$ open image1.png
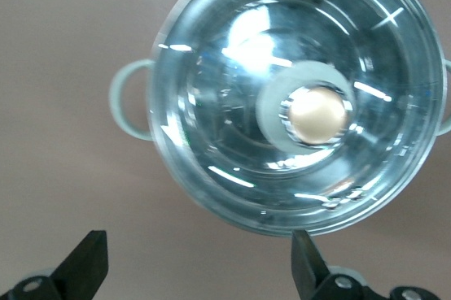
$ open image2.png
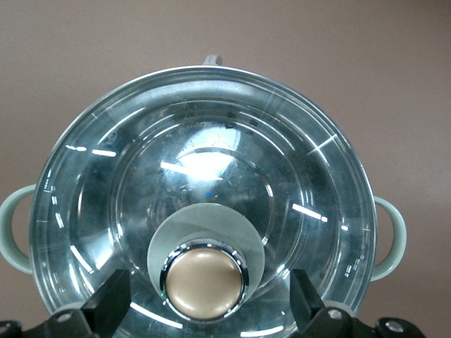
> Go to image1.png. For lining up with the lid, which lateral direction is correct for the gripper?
Right
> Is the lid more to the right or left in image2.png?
Left
